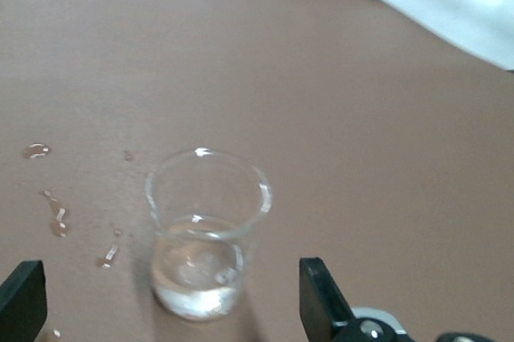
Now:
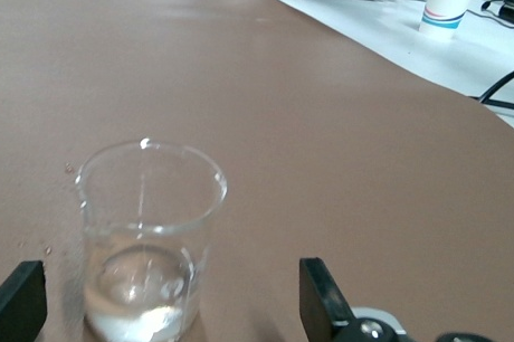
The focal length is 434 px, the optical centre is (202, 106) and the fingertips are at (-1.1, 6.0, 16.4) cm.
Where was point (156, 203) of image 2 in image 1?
[211, 204]
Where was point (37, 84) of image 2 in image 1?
[92, 70]
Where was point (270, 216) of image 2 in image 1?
[308, 201]
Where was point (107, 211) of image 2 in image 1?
[170, 212]
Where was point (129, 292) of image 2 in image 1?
[189, 274]
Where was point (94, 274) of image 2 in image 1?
[160, 257]
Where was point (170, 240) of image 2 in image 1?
[223, 240]
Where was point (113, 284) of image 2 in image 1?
[176, 267]
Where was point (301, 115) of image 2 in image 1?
[338, 96]
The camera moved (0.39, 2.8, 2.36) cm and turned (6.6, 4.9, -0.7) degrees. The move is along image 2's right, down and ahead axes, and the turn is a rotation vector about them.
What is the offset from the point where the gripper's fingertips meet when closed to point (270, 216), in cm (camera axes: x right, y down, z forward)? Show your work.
Match in image 1: (308, 201)
Lens distortion: small
Without the rotation = (308, 201) rotated by (-6.6, -4.9, 0.7) degrees = (271, 254)
Parallax in y = 254 − 216 = 38 px
Pixels from centre = 254 − 106 = 148 px
Depth = (focal length × move down − pixels from centre × move ahead) / parallax = (434 × 2.8 − 148 × 2.36) / 38 = (1215.2 − 349.28) / 38 = 865.92 / 38 = 22.8 cm
Right of the camera = (x − centre x) × depth / focal length = (270 − 202) × 22.8 / 434 = 3.6 cm
Down from the camera = (y − centre y) × depth / focal length = (216 − 106) × 22.8 / 434 = 5.8 cm
Offset = (right, down, depth) − fingertips = (3.6, 5.8, 22.8) − (-1.1, 6.0, 16.4) = (4.7, -0.2, 6.4) cm
Between the fingers? no
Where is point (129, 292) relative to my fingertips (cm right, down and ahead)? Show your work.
Match in image 1: (189, 274)
Lens distortion: small
Without the rotation = (189, 274) rotated by (-6.6, -4.9, 0.7) degrees = (147, 335)
Parallax in y = 335 − 292 = 43 px
Pixels from centre = 335 − 106 = 229 px
Depth = (focal length × move down − pixels from centre × move ahead) / parallax = (434 × 2.8 − 229 × 2.36) / 43 = (1215.2 − 540.44) / 43 = 674.76 / 43 = 15.7 cm
Right of the camera = (x − centre x) × depth / focal length = (129 − 202) × 15.7 / 434 = -2.6 cm
Down from the camera = (y − centre y) × depth / focal length = (292 − 106) × 15.7 / 434 = 6.7 cm
Offset = (right, down, depth) − fingertips = (-2.6, 6.7, 15.7) − (-1.1, 6.0, 16.4) = (-1.5, 0.7, -0.7) cm
Between the fingers? yes
